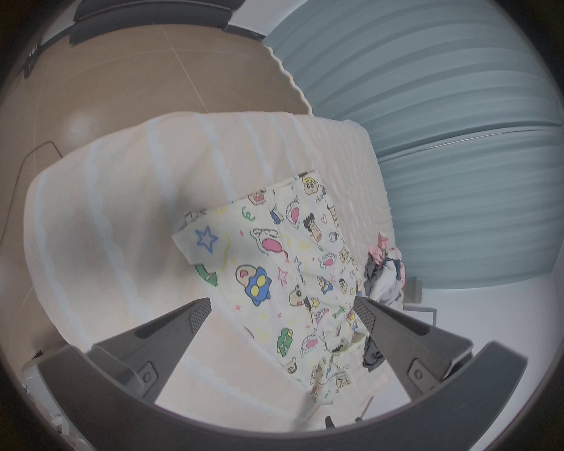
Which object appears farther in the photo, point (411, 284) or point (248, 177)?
point (411, 284)

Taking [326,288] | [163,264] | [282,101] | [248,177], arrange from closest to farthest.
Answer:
1. [163,264]
2. [248,177]
3. [326,288]
4. [282,101]

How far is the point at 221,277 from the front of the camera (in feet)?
0.531

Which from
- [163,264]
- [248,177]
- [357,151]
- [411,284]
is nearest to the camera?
[163,264]

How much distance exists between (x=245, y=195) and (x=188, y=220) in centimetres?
8.5

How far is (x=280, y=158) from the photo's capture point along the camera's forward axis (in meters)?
0.270

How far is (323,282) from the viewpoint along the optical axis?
0.297 m

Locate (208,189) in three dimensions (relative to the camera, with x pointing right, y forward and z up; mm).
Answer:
(-89, 173, 44)

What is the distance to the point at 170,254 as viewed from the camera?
134mm

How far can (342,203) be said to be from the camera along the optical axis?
16.54 inches

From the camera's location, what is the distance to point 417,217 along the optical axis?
3.675ft

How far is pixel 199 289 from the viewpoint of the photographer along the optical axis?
0.149 metres

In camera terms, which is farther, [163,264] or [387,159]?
[387,159]

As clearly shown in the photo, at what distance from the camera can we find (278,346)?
202 mm

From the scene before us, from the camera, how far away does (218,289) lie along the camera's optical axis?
6.40 inches

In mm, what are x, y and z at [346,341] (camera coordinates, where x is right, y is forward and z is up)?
(190, 356, -338)

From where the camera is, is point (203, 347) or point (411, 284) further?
point (411, 284)

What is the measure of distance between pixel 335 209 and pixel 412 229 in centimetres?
141.9

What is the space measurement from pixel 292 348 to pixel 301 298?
0.324 ft

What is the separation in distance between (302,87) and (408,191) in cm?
136.9

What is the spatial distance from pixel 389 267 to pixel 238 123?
67.4cm

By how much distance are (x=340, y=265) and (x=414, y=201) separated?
129.1 cm

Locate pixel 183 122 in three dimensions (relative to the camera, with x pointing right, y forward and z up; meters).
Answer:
(-0.132, 0.159, 0.139)
